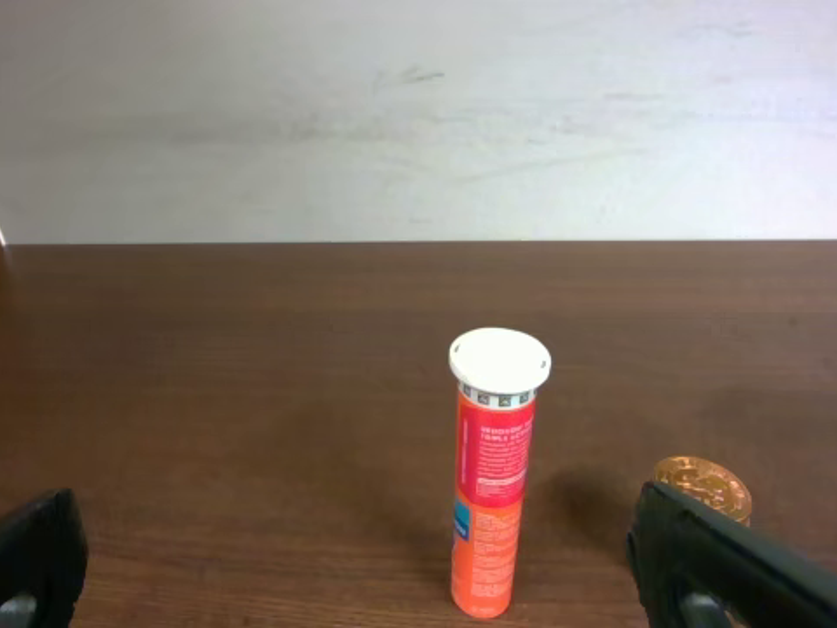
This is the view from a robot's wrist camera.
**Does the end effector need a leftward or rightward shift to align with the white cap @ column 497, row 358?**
Right

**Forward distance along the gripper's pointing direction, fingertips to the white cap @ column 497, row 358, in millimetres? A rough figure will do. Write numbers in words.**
Ninety-two millimetres

